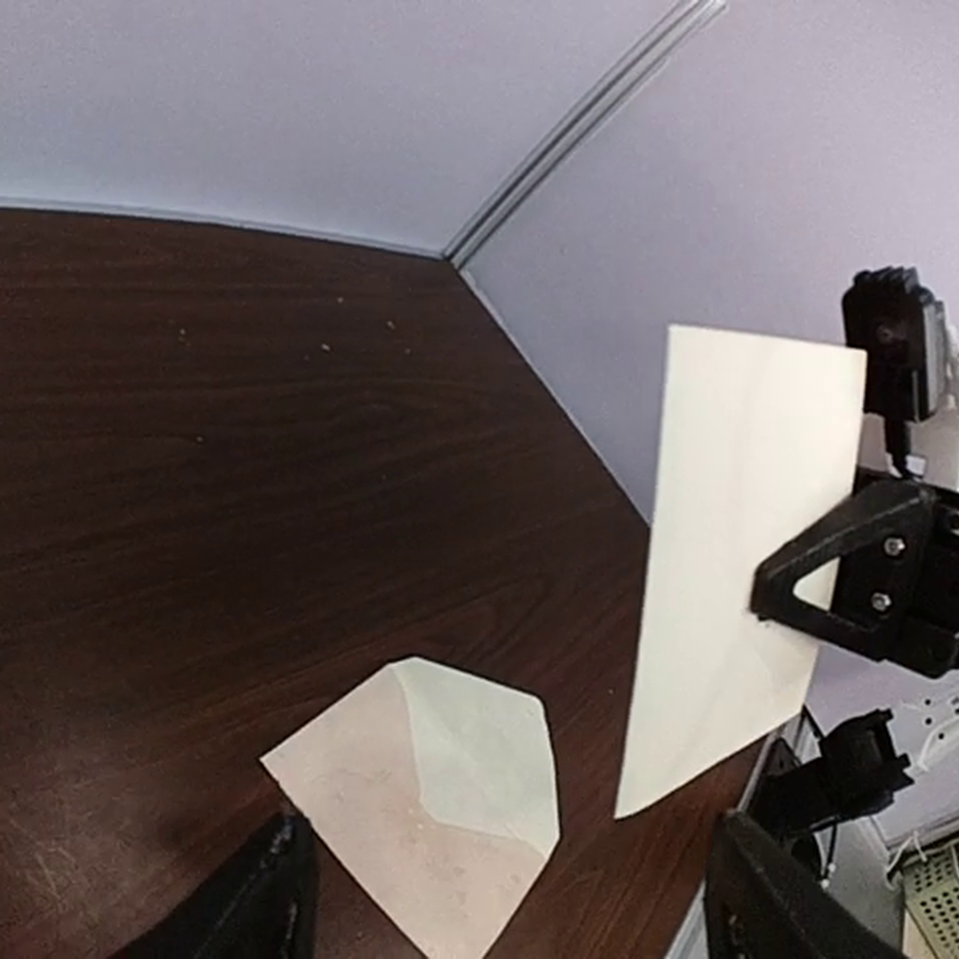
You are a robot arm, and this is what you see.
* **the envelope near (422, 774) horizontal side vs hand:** left
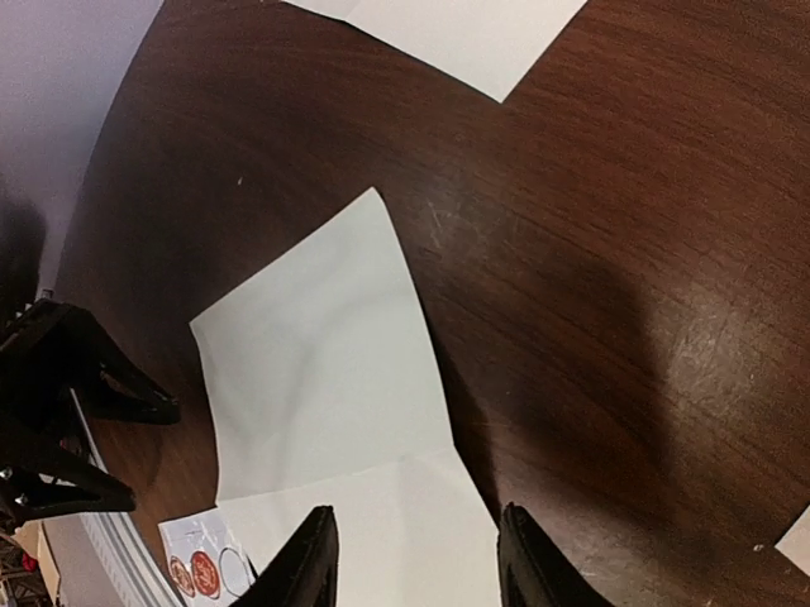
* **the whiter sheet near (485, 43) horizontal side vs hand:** right
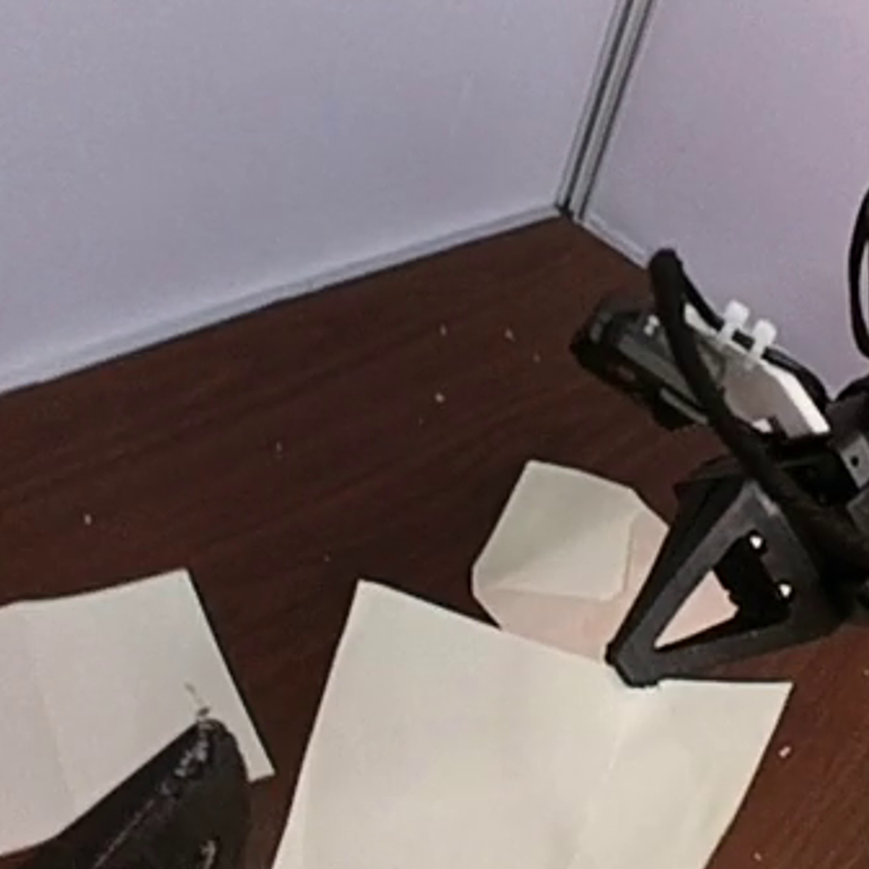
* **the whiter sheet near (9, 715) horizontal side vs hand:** left
